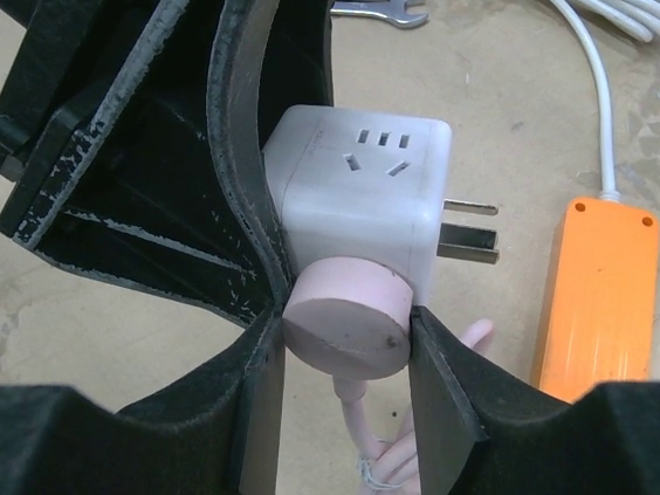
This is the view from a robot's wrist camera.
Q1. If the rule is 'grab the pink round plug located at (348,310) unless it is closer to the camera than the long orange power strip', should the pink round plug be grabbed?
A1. no

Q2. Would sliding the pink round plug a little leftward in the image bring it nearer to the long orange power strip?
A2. no

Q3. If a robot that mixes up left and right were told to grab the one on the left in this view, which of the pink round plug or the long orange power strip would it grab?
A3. the long orange power strip

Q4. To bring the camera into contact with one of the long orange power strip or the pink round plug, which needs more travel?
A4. the long orange power strip

